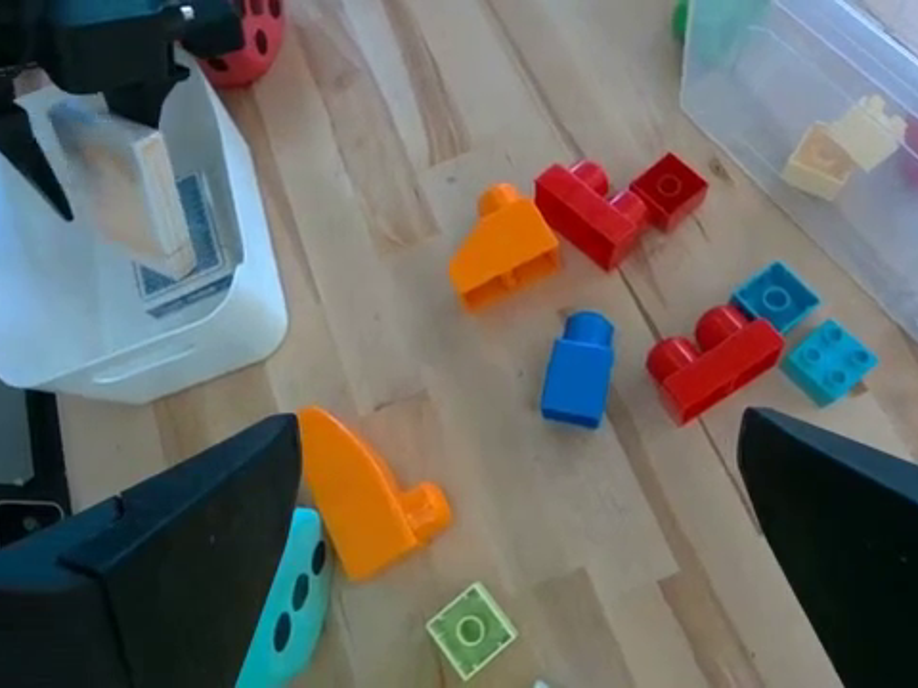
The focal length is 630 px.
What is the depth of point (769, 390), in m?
0.335
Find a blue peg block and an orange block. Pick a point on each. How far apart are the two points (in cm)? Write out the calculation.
Blue peg block: pixel (570, 402), depth ≈ 31.9 cm
Orange block: pixel (385, 518), depth ≈ 31.5 cm
Offset in the image plane ≈ 11.1 cm
Depth offset = 31.9 - 31.5 = 0.4 cm
Straight-line distance = √(offset in the image plane² + depth offset²) = √(11.1² + 0.4²) = 11.1 cm
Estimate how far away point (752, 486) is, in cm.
10.4
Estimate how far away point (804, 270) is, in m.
0.357
